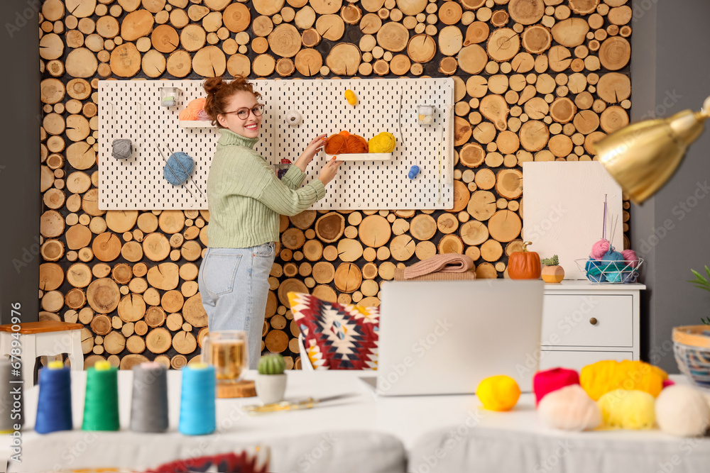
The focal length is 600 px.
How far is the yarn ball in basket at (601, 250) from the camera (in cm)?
292.4
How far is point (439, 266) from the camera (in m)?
2.97
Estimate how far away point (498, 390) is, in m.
1.16
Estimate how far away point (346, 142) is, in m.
3.04
